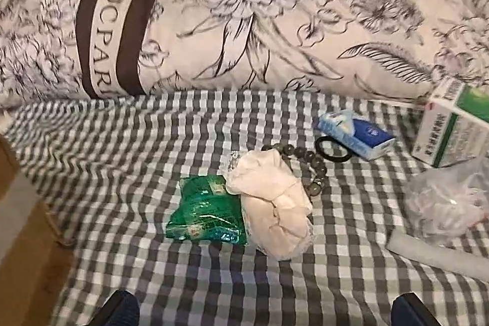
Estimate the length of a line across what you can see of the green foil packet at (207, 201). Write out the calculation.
True span ≈ 5.6 cm
Edge pixels: (205, 240), (209, 175)
Span in the image = sqrt((209 - 205)^2 + (240 - 175)^2) = 65 px
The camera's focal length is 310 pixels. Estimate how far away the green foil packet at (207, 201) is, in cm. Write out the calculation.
Distance = focal length * true span / span in the image = 310 * 5.6 / 65 = 26.7 cm
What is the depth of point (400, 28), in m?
0.336
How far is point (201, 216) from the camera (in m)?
0.243
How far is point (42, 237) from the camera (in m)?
0.186
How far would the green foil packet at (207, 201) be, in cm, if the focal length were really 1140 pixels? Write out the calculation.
Distance = focal length * true span / span in the image = 1140 * 5.6 / 65 = 98.2 cm
